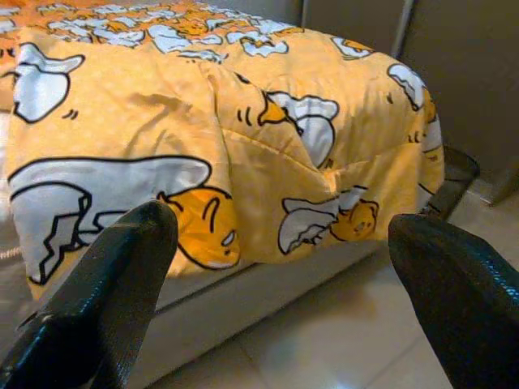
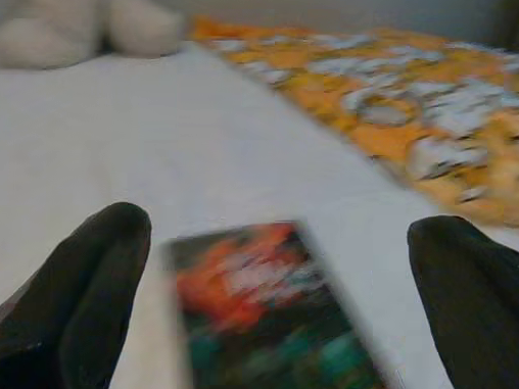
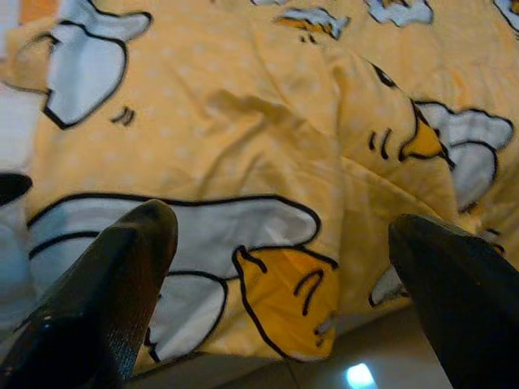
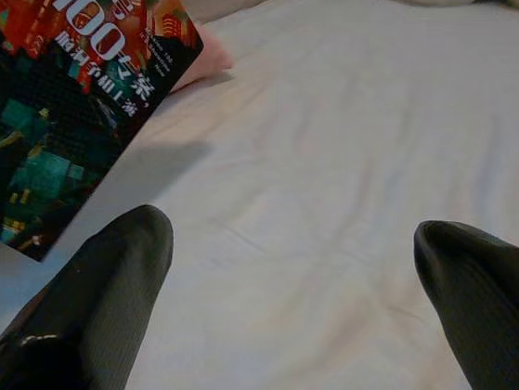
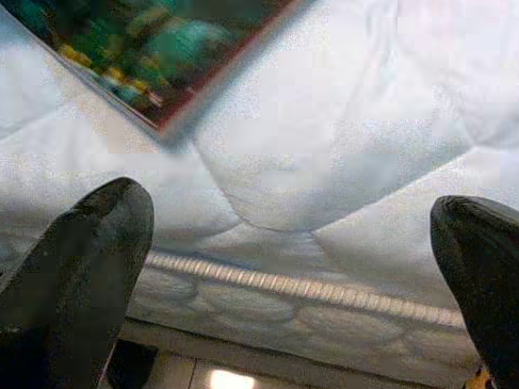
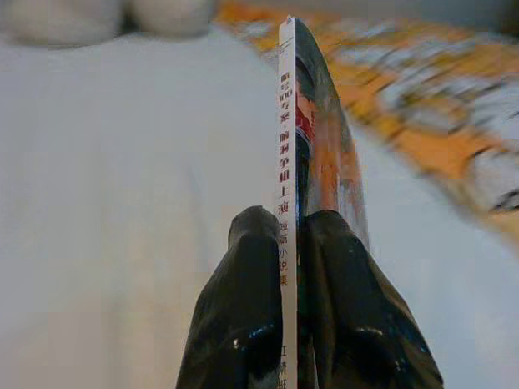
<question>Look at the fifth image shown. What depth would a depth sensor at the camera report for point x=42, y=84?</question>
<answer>Approx. 22.1cm</answer>
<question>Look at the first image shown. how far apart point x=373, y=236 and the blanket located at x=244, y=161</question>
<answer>Approx. 42.3cm</answer>
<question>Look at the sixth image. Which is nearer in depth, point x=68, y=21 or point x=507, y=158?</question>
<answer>Point x=507, y=158</answer>
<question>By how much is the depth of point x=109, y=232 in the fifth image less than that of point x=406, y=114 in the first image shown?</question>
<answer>63.5cm</answer>
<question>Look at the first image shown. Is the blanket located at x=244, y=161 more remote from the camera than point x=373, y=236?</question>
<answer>No</answer>
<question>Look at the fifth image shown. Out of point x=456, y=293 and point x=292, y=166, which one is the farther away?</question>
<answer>Point x=292, y=166</answer>
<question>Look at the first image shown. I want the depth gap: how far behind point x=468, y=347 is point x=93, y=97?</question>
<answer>Approx. 40.1cm</answer>
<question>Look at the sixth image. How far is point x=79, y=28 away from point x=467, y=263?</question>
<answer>Approx. 95.6cm</answer>
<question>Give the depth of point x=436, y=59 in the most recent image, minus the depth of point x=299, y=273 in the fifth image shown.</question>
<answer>57.4cm</answer>
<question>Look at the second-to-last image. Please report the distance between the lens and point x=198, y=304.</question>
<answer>Approx. 31.2cm</answer>
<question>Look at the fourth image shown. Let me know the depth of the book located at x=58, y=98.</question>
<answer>Approx. 22.7cm</answer>
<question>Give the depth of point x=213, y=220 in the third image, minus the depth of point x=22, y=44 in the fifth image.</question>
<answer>7.6cm</answer>
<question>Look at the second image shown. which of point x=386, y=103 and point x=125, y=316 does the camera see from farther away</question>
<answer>Point x=386, y=103</answer>
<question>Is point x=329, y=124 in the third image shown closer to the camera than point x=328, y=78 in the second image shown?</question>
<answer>Yes</answer>
